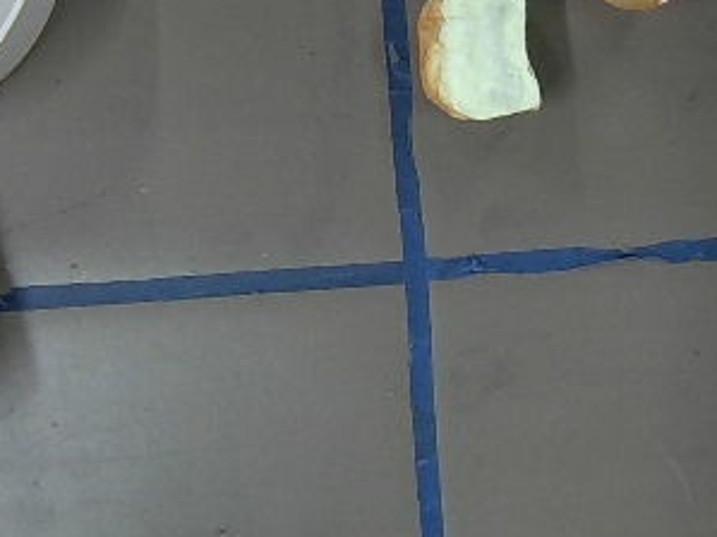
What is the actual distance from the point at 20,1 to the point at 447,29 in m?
0.17

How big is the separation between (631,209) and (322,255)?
13.5 cm

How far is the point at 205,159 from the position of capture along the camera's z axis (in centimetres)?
48.2

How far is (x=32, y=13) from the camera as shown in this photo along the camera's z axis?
454mm

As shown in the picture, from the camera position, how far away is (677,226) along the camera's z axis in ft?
1.56

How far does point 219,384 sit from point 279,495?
5.5 cm

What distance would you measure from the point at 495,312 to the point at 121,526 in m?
0.19

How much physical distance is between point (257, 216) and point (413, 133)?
76 mm

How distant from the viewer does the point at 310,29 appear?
475 mm

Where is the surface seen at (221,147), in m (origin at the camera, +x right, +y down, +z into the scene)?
(-0.058, -0.051, 0.481)

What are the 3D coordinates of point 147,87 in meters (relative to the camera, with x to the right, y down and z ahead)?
(-0.089, -0.076, 0.481)

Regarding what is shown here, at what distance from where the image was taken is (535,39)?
18.53 inches

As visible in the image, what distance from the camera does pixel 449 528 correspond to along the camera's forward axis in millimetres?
490

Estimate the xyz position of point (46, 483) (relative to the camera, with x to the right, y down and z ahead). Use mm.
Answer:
(-136, 94, 497)

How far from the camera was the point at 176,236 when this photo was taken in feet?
1.59

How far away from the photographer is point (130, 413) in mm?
493

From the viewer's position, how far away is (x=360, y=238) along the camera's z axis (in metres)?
0.48

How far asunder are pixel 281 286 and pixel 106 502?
12.3 cm
